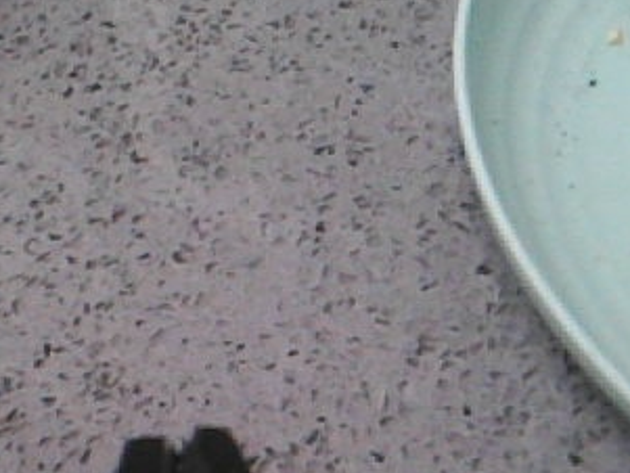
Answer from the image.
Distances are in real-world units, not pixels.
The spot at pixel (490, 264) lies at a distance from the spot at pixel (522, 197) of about 1.3 centimeters.
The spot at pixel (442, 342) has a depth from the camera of 18.3 centimeters.
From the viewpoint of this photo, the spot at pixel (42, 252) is 19.1 centimeters away.
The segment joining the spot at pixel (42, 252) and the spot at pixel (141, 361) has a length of 3.1 centimeters.
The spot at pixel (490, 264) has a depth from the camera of 19.3 centimeters.
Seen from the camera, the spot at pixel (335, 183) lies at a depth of 20.2 centimeters.
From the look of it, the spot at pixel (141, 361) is 17.9 centimeters from the camera.
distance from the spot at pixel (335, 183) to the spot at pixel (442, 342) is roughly 3.9 centimeters
